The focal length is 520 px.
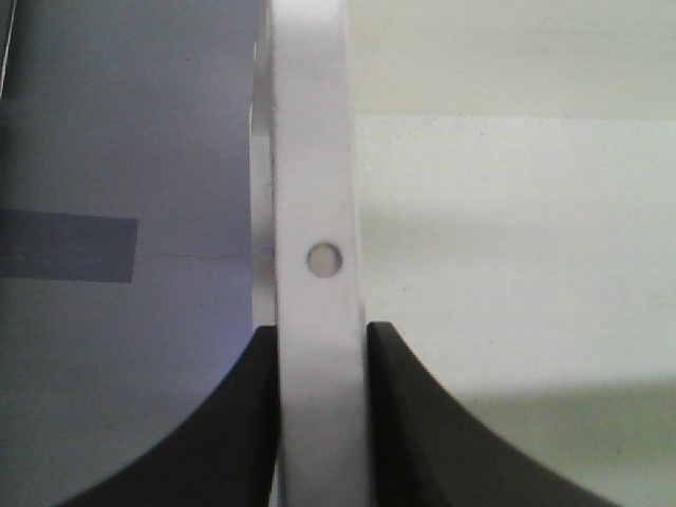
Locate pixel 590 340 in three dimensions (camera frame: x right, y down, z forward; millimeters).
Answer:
(283, 118, 562)

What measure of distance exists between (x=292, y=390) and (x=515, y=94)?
413 mm

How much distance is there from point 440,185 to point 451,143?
0.054m

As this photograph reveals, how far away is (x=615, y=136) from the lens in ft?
2.202

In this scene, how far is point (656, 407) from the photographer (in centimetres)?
55.2

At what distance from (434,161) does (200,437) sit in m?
0.545

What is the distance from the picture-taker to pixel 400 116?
57.8cm

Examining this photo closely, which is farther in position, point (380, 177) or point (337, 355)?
point (380, 177)

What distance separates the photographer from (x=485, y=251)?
0.569m

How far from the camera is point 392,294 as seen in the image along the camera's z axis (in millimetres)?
506

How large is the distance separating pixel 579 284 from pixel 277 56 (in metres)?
0.573

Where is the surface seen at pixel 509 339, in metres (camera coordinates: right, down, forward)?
(0.184, 0.109, 0.525)

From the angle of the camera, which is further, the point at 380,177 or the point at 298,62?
the point at 380,177

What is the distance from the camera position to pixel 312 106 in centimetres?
10.4

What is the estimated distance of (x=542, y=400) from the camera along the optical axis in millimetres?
509

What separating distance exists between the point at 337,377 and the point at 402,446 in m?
0.018

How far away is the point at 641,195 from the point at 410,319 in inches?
14.66

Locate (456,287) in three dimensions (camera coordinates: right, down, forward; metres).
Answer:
(0.134, 0.059, 0.534)

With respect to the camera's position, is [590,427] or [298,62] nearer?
[298,62]

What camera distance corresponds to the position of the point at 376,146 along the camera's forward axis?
1.852 feet

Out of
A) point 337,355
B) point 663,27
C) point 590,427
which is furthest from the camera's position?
point 590,427

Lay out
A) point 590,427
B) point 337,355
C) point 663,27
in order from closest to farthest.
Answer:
point 337,355 < point 663,27 < point 590,427

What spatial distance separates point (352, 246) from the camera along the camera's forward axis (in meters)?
0.098
